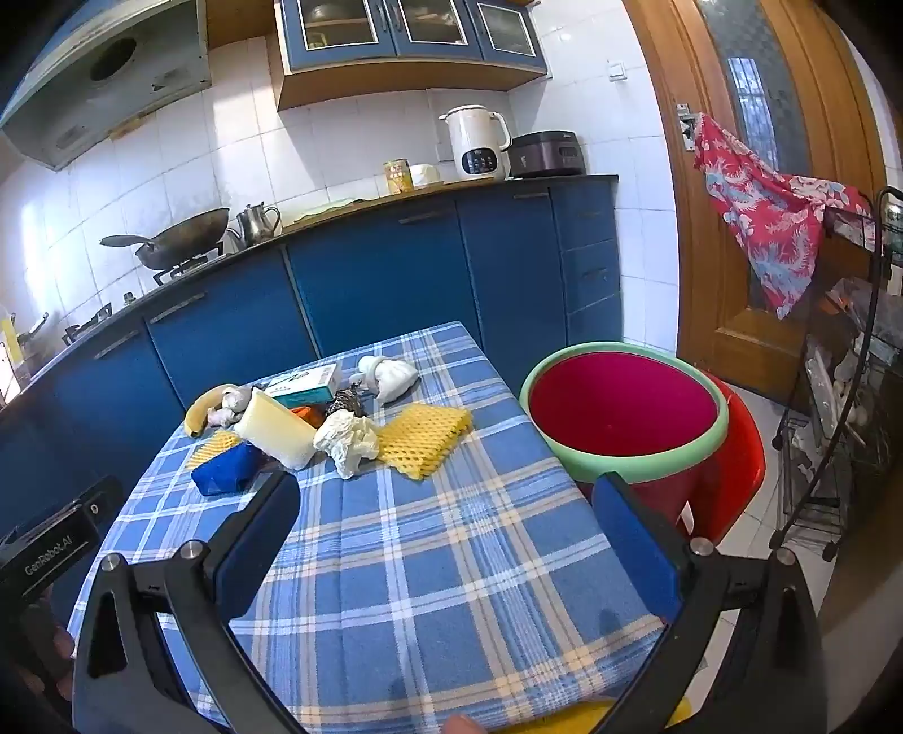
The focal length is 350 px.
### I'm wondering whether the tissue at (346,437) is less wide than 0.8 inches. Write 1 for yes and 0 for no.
0

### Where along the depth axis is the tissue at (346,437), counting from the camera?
11.5 inches

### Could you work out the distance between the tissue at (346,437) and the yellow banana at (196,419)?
13.8 inches

